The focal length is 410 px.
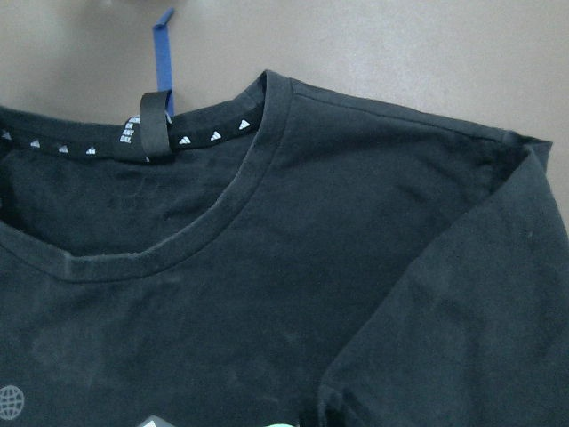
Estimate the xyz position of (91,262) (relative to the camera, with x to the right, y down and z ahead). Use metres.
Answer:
(-0.110, 0.029, 0.232)

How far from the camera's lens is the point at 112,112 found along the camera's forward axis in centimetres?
26.4

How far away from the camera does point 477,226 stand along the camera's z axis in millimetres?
235

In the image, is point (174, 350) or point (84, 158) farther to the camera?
point (84, 158)

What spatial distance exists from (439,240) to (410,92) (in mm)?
95

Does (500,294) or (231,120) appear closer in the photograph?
(500,294)

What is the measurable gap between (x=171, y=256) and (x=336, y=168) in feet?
0.357

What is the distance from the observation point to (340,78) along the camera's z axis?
10.30 inches

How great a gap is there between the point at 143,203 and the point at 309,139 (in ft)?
0.350

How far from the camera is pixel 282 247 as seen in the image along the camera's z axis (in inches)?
9.30

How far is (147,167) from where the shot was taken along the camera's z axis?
24.7 centimetres

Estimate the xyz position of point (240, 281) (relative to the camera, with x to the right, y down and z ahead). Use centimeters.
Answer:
(-2.6, 3.9, 23.3)

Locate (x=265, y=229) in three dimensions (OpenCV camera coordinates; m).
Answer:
(-0.012, 0.010, 0.238)

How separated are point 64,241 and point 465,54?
0.273 meters

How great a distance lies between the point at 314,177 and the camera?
0.801 ft

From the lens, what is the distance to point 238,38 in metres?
0.272

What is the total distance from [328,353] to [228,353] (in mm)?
55

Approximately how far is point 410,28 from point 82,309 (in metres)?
0.265

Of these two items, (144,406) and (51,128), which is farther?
(51,128)

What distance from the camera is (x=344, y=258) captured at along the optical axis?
234 millimetres

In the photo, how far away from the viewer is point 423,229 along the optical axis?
236 millimetres
